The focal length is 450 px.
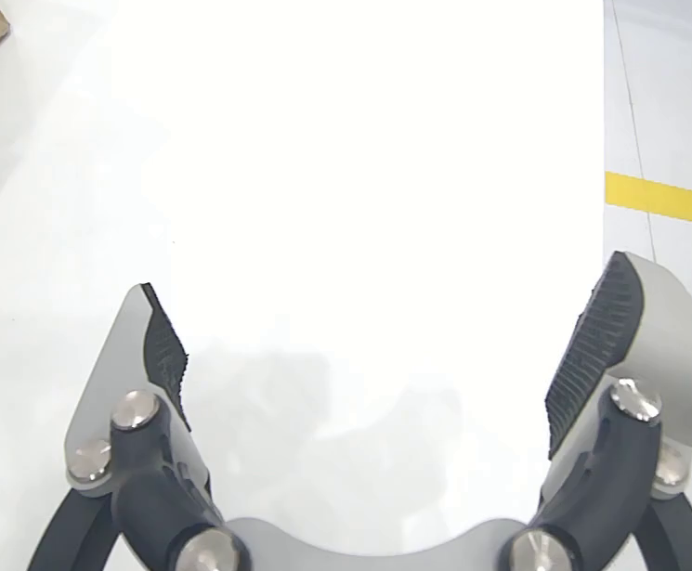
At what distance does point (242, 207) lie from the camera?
264 mm

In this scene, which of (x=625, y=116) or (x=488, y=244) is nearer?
(x=488, y=244)

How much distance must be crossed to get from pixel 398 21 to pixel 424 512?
1.063 ft

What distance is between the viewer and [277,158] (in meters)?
0.277

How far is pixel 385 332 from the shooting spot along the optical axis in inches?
9.50

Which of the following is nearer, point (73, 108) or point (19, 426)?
point (19, 426)

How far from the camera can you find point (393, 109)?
294 mm

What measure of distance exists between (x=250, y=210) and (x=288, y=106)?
0.263 ft

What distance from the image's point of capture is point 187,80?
29.5cm

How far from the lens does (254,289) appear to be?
248 mm

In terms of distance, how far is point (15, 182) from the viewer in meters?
0.266

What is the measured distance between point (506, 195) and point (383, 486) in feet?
0.582

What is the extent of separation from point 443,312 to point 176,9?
28.9 centimetres

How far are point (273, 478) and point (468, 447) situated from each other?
92 millimetres

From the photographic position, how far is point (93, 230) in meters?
0.257

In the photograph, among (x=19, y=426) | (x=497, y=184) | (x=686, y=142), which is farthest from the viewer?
(x=686, y=142)

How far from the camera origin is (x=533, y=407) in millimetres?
228

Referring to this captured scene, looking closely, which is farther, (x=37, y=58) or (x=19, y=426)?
(x=37, y=58)

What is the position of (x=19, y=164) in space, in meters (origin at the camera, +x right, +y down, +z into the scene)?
(-0.192, -0.068, 0.269)

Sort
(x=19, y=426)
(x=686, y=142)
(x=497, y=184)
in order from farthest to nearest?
(x=686, y=142) > (x=497, y=184) > (x=19, y=426)

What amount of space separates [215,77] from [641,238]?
90.0 centimetres

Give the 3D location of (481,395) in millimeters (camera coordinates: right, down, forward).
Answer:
(67, 60, 230)

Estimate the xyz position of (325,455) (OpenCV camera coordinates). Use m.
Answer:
(-0.011, 0.082, 0.221)
